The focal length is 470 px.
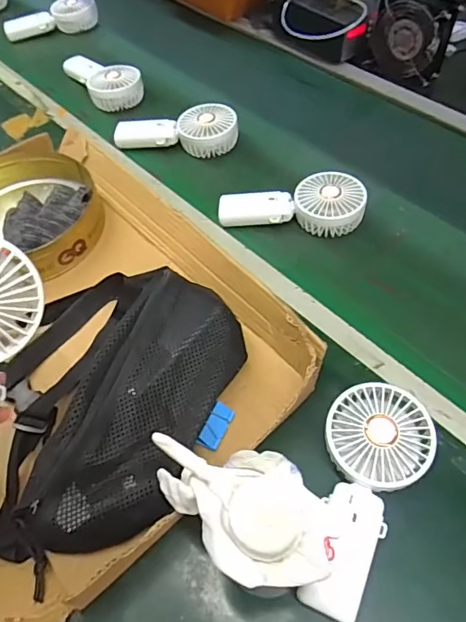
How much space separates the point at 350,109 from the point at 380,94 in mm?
55

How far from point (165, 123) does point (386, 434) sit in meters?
0.539

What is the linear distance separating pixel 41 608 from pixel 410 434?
32.9 centimetres

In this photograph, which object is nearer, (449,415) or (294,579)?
(294,579)

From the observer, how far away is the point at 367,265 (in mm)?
581

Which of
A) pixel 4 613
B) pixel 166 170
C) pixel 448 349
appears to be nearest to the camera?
pixel 4 613

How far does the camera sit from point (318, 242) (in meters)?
0.595

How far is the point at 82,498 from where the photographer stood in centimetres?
38.2

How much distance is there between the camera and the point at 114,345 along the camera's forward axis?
421 mm

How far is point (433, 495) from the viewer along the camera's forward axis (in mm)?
398

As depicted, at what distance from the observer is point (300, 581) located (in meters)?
0.269

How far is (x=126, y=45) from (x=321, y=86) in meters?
0.418

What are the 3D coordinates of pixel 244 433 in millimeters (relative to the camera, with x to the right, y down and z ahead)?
(11, 114, 441)

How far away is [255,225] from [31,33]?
0.692 metres

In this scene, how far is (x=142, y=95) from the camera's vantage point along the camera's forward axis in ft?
2.562

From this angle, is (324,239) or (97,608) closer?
(97,608)

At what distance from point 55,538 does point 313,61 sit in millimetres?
835

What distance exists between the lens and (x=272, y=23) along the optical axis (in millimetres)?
889

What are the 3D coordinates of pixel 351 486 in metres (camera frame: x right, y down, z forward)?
(0.098, 0.145, 0.391)

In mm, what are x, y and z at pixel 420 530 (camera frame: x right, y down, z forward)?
(152, 178, 383)

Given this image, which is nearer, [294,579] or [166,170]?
[294,579]

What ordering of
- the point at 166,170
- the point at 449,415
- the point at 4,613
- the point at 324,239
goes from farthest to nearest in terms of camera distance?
the point at 166,170 → the point at 324,239 → the point at 449,415 → the point at 4,613

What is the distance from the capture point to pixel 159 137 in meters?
0.699
